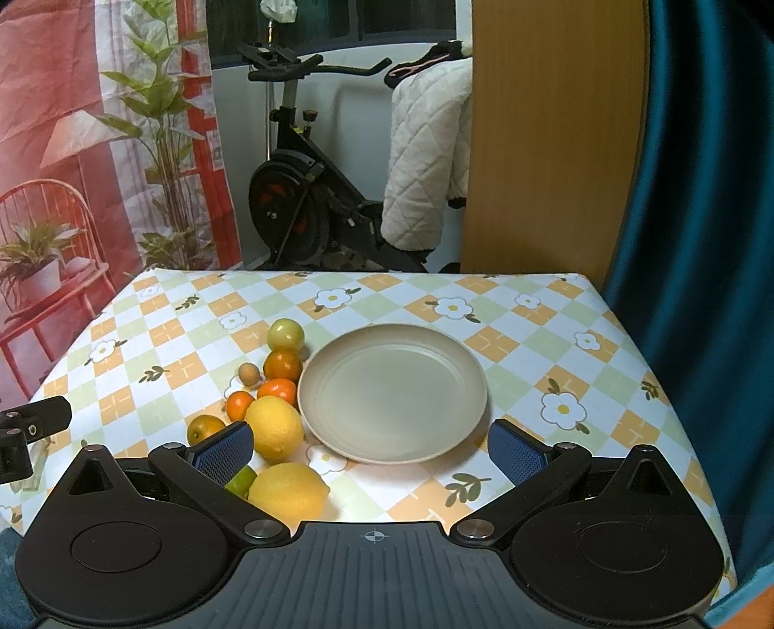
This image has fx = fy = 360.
Question: How broad is the empty beige plate seen at 392,402? Use mm.
Answer: 194 millimeters, roughly.

Question: How far from the exercise bike seen at 300,194 is the green apple seen at 286,335? Use mm.
Answer: approx 994 millimeters

Question: I'd like the distance from the camera to the white quilted blanket seen at 426,160. Use mm.
Answer: 753 millimeters, roughly.

